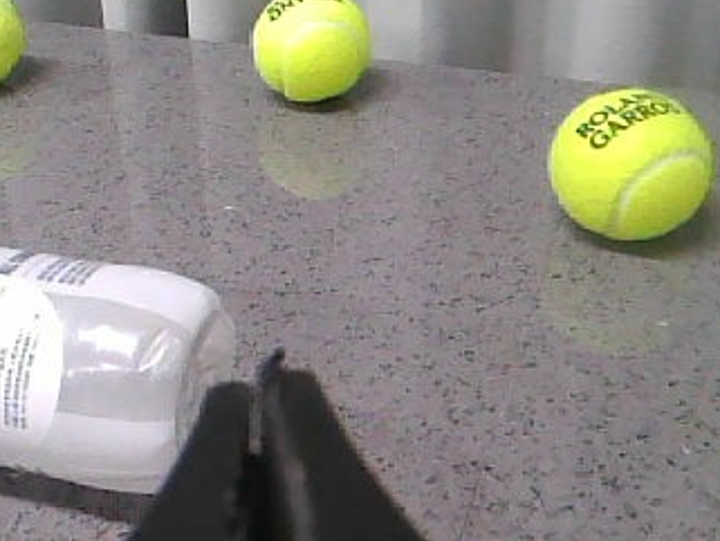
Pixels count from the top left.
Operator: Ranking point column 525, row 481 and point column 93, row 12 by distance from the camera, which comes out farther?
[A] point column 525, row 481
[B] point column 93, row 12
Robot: B
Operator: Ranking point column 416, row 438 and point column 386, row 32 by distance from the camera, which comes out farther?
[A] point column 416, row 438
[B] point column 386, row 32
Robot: B
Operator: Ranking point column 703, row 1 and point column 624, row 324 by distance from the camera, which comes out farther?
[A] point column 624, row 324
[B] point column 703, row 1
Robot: B
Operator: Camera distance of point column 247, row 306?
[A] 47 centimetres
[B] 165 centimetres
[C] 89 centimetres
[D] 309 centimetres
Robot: A
